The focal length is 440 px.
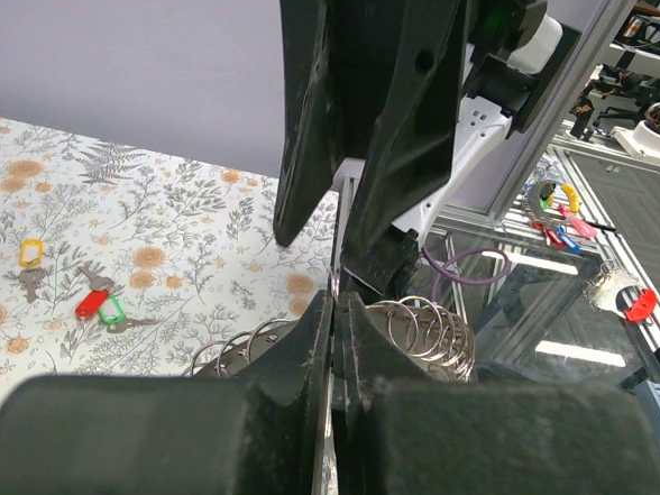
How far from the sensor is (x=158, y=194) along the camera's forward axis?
67.9cm

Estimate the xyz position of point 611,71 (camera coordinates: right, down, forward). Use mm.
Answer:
(720, -451, 1084)

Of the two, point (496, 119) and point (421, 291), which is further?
point (421, 291)

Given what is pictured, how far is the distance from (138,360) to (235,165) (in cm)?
44.2

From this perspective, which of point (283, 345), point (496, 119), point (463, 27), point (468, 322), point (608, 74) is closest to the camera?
point (283, 345)

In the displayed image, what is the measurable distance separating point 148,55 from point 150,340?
1.544ft

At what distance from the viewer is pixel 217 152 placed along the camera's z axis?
31.70 inches

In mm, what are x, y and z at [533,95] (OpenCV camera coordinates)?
(235, -175, 494)

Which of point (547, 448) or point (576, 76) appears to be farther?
point (576, 76)

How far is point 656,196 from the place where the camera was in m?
2.970

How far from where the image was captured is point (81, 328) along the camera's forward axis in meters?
0.490

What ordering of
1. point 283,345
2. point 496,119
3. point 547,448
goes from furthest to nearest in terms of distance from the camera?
point 496,119, point 283,345, point 547,448

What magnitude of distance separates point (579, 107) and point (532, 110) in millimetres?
805

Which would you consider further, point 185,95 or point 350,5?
point 185,95

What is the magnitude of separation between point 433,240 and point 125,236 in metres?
0.484

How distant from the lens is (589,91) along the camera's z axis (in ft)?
3.604

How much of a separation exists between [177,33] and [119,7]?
8.9 centimetres

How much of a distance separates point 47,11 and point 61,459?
0.852 metres

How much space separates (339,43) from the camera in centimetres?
19.7

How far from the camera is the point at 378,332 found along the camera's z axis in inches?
4.06

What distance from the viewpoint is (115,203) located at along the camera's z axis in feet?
2.119

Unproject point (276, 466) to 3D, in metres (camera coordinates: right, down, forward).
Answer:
(-0.006, 0.023, 0.045)

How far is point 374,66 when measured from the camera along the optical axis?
7.83 inches
